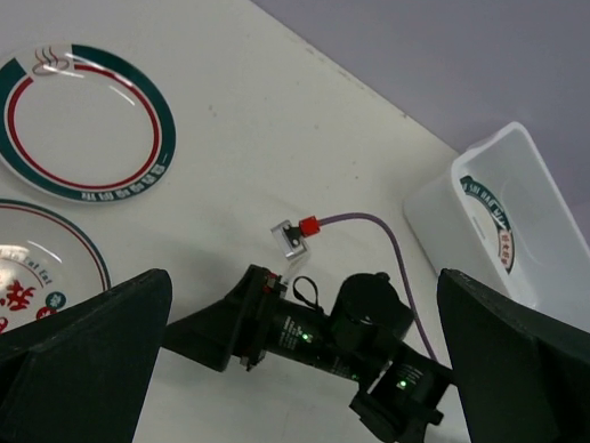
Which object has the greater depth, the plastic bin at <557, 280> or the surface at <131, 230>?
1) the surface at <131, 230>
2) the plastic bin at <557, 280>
2
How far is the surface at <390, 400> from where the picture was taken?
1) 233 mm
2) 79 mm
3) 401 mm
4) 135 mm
3
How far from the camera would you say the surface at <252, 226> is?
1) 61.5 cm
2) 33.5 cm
1
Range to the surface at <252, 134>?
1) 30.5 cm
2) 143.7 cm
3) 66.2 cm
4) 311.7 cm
3
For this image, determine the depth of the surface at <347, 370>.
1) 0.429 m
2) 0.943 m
1
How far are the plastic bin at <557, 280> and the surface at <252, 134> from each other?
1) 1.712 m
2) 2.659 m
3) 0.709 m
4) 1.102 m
3
